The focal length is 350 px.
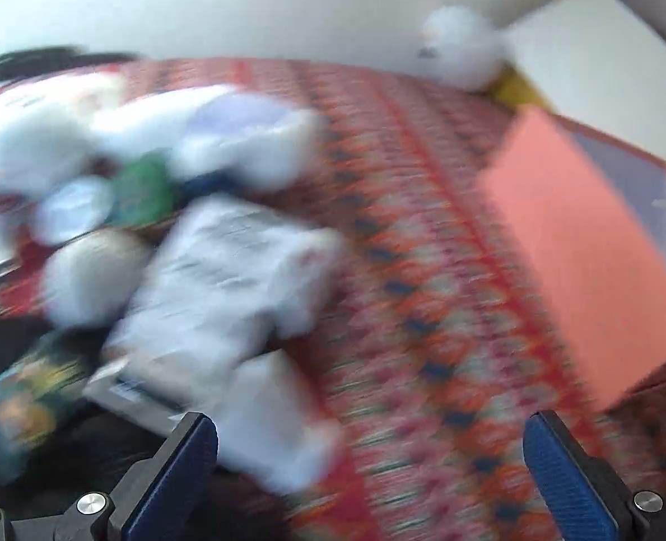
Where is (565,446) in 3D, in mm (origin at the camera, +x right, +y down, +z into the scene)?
(64, 49, 72)

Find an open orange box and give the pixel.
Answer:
(587,277)

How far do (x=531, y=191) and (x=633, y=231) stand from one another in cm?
12.0

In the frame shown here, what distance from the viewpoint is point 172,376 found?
0.180 meters

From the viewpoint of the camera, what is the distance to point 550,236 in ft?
0.913

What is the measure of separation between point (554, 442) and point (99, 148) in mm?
364

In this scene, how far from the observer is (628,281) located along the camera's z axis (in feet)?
0.657

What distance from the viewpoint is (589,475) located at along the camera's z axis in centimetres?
5.8

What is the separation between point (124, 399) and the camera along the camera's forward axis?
0.170 m

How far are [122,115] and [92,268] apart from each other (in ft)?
0.510

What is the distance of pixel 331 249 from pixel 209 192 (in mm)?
104

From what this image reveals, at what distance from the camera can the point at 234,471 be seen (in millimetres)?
173

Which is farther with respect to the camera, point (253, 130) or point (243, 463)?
point (253, 130)

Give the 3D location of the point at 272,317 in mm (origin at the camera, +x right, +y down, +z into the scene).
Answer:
(-38, 29, 215)

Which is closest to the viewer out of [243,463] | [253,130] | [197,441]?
[197,441]

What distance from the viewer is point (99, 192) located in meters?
0.237

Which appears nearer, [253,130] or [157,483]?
[157,483]

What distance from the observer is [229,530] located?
0.150 metres

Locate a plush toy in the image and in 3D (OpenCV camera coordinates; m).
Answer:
(110, 131), at (-0.200, -0.124, 0.245)
